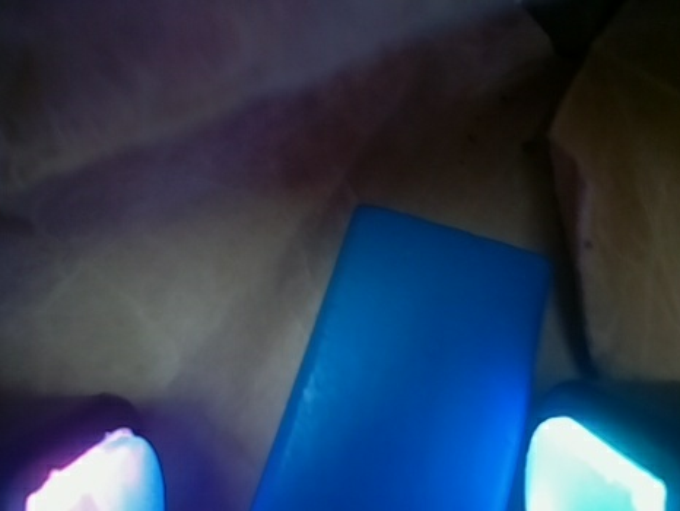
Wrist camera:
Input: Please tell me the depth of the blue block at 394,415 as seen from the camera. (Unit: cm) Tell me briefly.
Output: The blue block at 394,415 sits 6.0 centimetres from the camera.
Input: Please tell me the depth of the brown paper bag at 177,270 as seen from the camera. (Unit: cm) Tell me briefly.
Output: The brown paper bag at 177,270 sits 7.2 centimetres from the camera.
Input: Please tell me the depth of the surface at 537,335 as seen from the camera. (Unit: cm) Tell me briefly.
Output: The surface at 537,335 sits 6.3 centimetres from the camera.
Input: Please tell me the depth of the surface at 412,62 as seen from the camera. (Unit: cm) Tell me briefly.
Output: The surface at 412,62 sits 8.3 centimetres from the camera.
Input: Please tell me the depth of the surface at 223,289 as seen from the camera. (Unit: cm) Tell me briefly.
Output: The surface at 223,289 sits 7.5 centimetres from the camera.
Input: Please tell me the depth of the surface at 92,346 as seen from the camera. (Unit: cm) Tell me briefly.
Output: The surface at 92,346 sits 6.7 centimetres from the camera.
